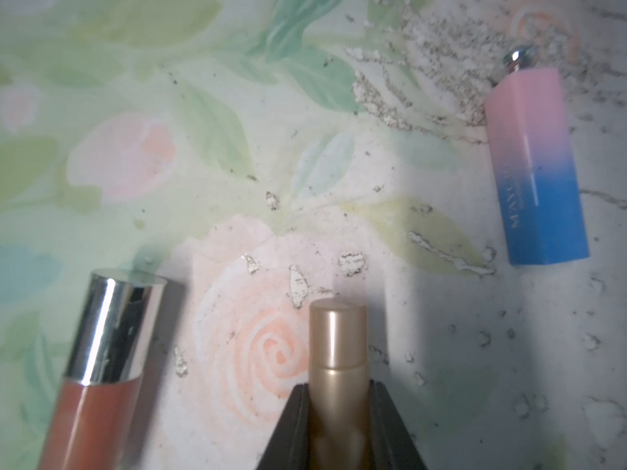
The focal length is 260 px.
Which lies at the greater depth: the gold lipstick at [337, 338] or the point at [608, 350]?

The more distant is the point at [608, 350].

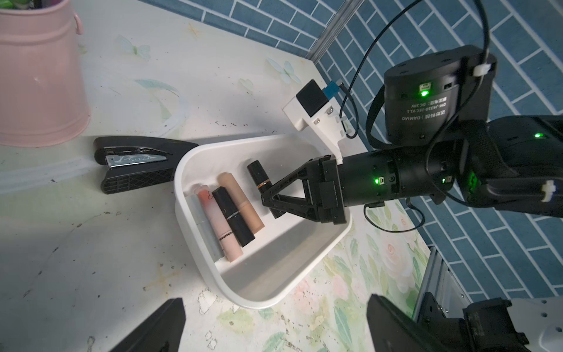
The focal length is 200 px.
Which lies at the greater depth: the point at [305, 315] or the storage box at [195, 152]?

The more distant is the point at [305, 315].

